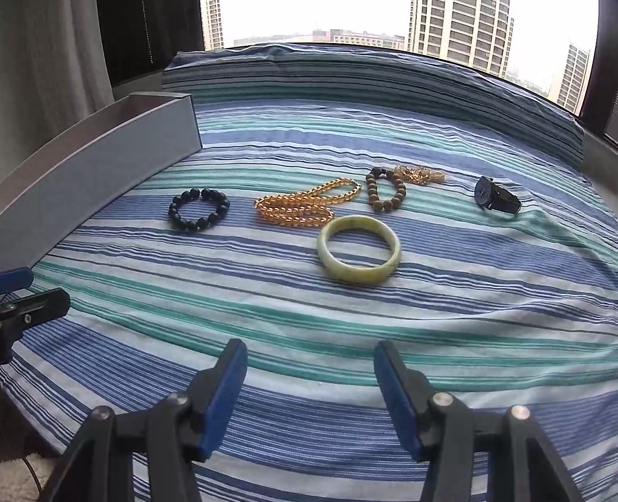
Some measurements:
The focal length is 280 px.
point x=131, y=252 ↔ point x=311, y=430 distance (inches) ... 10
point x=359, y=396 → point x=155, y=96 length (inches) ... 22
camera depth of point x=359, y=396 (inches) ... 7
nearer to lens (point x=155, y=96 / point x=383, y=195) ... point x=383, y=195
